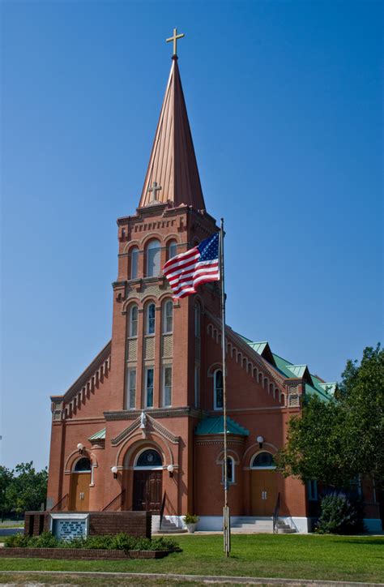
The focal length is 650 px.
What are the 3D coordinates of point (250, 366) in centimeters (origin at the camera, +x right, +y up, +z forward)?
(339, -423, 3741)

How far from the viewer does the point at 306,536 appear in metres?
29.0

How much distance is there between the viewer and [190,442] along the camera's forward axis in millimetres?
35125

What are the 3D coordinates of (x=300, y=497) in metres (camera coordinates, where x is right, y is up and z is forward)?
(5.68, -10.63, 33.78)

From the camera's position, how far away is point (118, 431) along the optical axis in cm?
3697

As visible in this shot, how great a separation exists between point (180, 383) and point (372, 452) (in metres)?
13.1

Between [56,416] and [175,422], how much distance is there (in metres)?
9.80

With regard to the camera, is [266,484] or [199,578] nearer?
[199,578]

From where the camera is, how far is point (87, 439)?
131 ft

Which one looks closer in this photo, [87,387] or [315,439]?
[315,439]

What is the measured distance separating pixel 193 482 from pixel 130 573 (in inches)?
766

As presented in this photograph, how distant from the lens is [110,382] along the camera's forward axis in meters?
39.7

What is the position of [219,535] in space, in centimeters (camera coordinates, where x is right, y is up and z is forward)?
(124, -1109, 2970)

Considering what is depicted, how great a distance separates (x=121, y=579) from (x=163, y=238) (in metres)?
26.1

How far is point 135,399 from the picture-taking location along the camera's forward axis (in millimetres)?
37438

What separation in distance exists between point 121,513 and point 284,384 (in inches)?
672

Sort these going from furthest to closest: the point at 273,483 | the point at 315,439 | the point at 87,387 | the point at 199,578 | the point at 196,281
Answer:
the point at 87,387
the point at 273,483
the point at 315,439
the point at 196,281
the point at 199,578

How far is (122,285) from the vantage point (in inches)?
1570

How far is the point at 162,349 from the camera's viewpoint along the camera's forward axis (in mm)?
37562

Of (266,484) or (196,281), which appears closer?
(196,281)

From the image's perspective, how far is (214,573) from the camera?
1551cm

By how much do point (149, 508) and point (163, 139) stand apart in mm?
23630

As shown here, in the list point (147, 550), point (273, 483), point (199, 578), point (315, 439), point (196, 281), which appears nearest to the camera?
point (199, 578)
